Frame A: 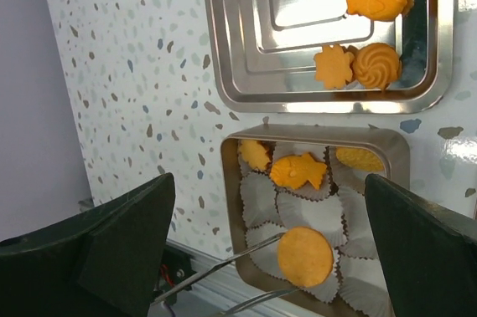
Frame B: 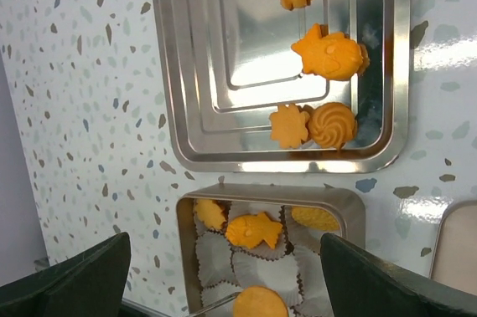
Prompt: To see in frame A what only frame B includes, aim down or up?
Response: Up.

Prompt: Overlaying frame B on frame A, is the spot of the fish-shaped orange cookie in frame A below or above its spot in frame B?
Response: Above.

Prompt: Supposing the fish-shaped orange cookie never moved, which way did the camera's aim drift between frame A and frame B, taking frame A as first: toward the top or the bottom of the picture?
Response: The top.

